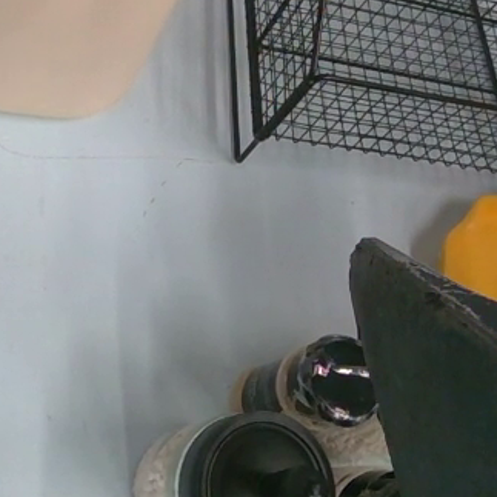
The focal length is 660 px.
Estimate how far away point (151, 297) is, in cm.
40.2
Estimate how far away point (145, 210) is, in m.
0.42
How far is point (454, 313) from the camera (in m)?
0.10
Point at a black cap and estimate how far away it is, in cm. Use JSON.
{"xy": [256, 466], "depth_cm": 26.5}
